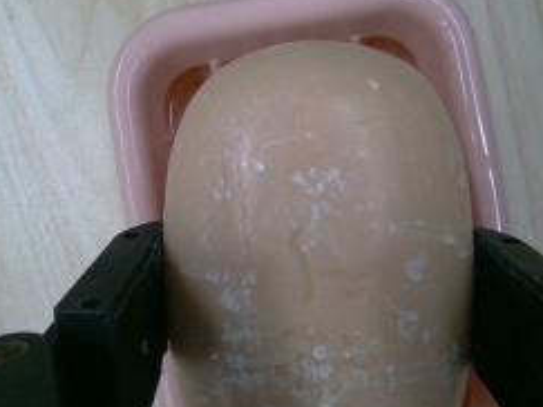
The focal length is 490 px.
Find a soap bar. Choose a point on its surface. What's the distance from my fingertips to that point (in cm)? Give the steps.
Where the fingertips would meet: at (303, 247), depth ≈ 11.2 cm
Soap bar: at (320, 218), depth ≈ 7.1 cm
Forward = object depth − fingertip depth = 7.1 − 11.2 = -4.1 cm
Right of the fingertips ≈ -0.1 cm
Down from the fingertips ≈ -0.7 cm
Straight-line distance = √(forward² + right² + down²) = √((-4.1)² + (-0.1)² + (-0.7)²) = 4.2 cm
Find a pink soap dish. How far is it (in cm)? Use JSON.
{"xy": [385, 12], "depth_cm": 11.1}
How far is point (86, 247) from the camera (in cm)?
14.3
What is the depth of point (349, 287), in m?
0.07
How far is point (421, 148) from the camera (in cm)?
7.6
